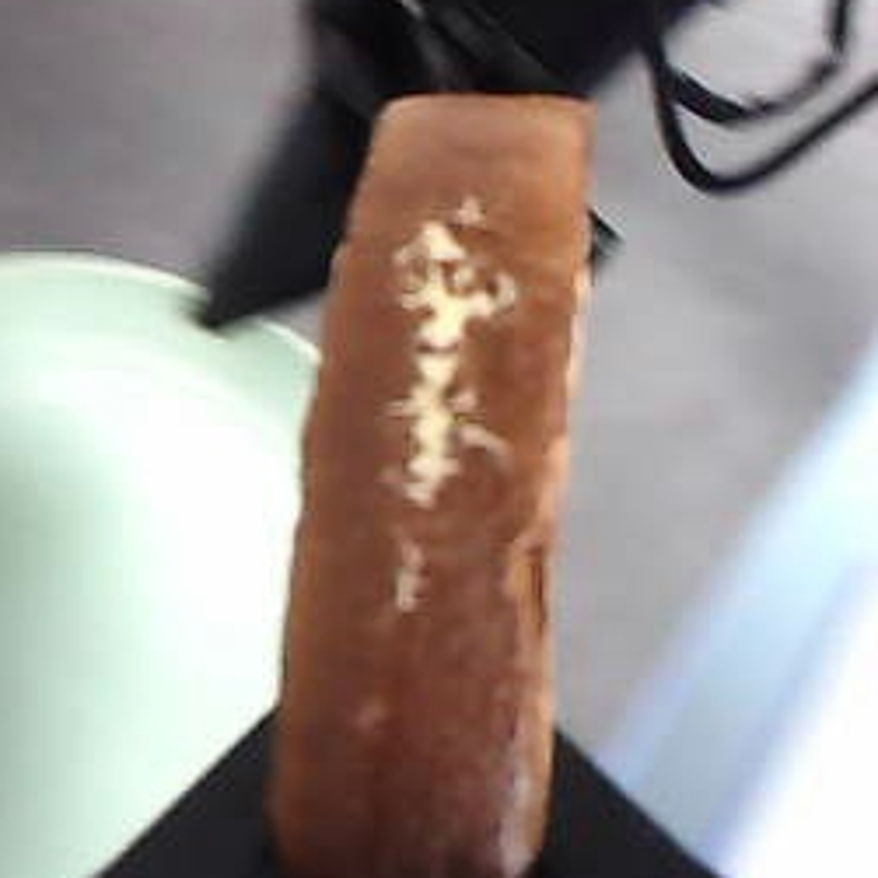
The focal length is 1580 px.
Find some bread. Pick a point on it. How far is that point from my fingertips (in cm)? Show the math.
Where the fingertips would meet: at (413, 782), depth: about 12.3 cm
Bread: at (418, 680), depth: about 8.9 cm
Ahead = object depth - fingertip depth = 8.9 - 12.3 = -3.4 cm
Right of the fingertips: about 0.0 cm
Down from the fingertips: about -1.4 cm
Distance = sqrt(ahead^2 + right^2 + down^2) = sqrt((-3.4)^2 + 0.0^2 + (-1.4)^2) = 3.7 cm
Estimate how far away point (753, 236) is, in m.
0.677
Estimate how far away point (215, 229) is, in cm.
56.8
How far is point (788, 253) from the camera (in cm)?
68.0
